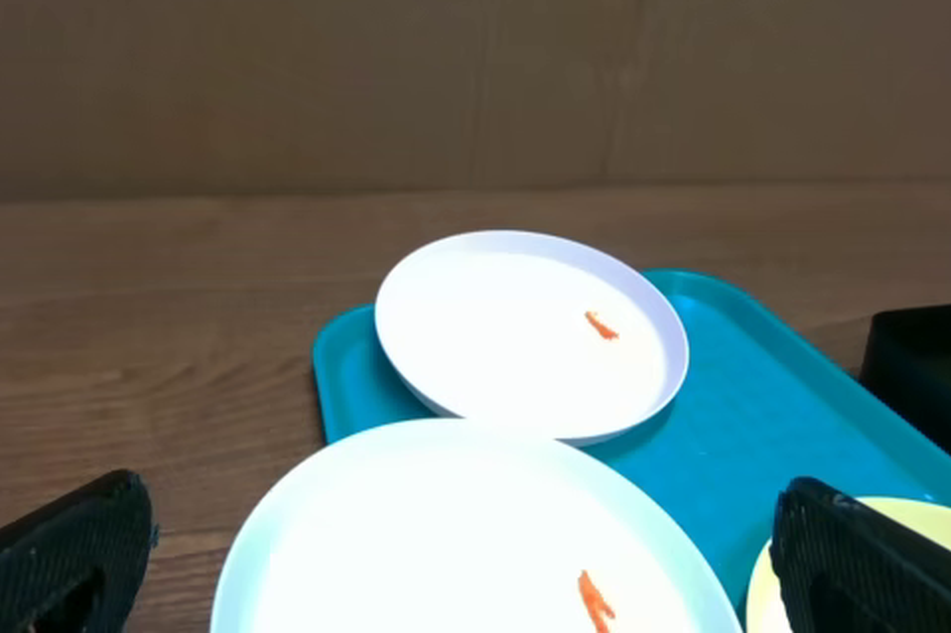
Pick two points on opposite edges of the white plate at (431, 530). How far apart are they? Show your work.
Actual span ≈ 17.3 cm
Edges: (245, 525), (678, 525)
Span in the image = 678 − 245 = 433 px
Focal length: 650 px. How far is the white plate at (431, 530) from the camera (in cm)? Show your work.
Depth = focal length × actual span / span in the image = 650 × 17.3 / 433 = 26.0 cm
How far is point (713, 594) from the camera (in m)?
0.243
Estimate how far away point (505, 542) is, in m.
0.274
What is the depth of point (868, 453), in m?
0.347
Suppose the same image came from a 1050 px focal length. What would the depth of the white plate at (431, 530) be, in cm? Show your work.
Depth = focal length × actual span / span in the image = 1050 × 17.3 / 433 = 42.0 cm
